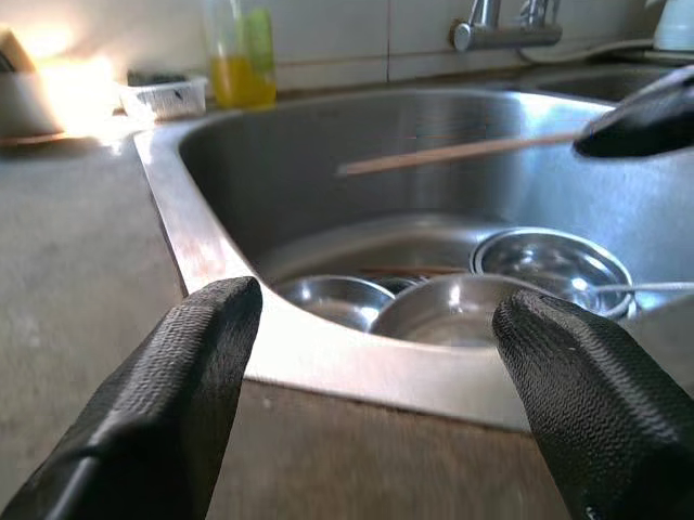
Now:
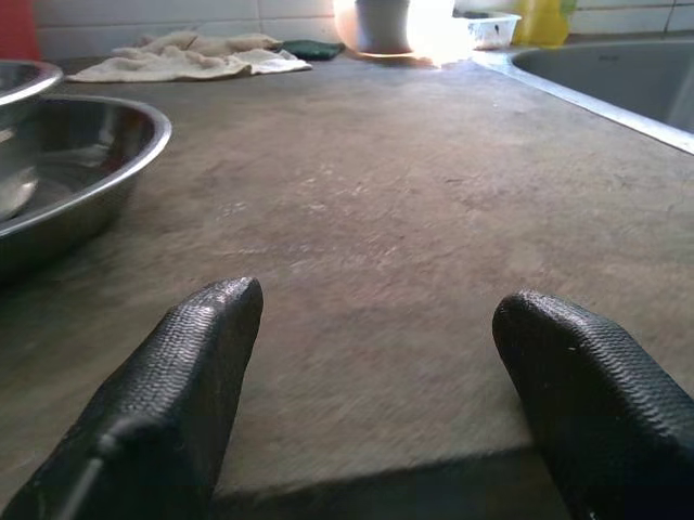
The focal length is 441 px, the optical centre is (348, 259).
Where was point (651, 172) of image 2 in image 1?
hidden
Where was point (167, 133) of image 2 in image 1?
out of view
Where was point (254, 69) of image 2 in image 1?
out of view
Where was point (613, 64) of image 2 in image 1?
[335, 120]
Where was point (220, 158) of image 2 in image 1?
out of view
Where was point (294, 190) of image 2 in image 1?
out of view
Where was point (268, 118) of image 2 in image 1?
out of view
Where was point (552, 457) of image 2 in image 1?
on the gripper
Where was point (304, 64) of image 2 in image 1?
out of view
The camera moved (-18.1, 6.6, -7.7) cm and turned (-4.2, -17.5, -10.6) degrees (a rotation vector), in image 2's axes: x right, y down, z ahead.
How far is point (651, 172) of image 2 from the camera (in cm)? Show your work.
Match in image 1: hidden, so can't triangulate
Depth ≈ 21.9 cm
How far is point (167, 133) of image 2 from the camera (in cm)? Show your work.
Match in image 1: out of view, so can't triangulate
Depth ≈ 18.4 cm
